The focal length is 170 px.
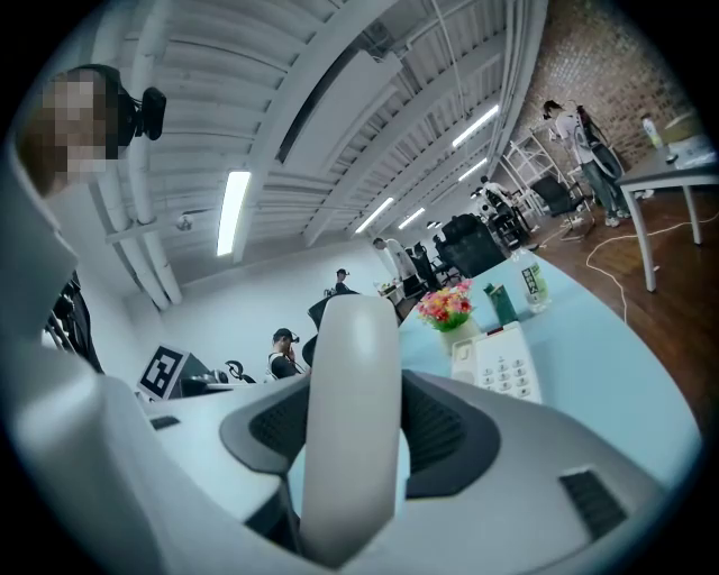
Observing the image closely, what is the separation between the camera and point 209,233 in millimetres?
1945

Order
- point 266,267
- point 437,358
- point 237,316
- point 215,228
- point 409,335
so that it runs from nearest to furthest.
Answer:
point 437,358 → point 409,335 → point 215,228 → point 237,316 → point 266,267

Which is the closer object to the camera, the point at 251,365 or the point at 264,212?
the point at 251,365

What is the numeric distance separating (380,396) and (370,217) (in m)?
4.197

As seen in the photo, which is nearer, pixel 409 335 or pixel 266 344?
pixel 409 335

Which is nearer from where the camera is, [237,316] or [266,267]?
[237,316]

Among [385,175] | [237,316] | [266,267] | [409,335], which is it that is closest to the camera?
[409,335]

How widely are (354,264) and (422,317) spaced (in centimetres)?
393.4

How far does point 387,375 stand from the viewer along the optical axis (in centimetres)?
9.4

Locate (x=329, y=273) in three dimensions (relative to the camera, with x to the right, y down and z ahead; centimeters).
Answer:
(-67.4, -29.3, 377.2)

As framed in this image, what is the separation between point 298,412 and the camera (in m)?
0.077

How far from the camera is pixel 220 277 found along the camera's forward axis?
2.394m

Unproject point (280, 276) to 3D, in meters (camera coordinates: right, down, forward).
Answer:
(-1.514, -0.184, 3.064)

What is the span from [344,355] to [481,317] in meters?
0.585

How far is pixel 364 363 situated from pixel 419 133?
3983 millimetres

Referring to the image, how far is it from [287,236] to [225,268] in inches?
58.35

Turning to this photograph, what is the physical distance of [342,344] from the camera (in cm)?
9.9

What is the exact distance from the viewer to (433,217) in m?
4.662

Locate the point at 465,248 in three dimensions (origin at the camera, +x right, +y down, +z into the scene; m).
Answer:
(0.883, -0.315, 1.266)

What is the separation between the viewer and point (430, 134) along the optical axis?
2629mm

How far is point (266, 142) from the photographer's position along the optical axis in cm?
117.4

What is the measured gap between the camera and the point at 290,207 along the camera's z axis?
273.2 centimetres

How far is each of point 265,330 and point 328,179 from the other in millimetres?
2756
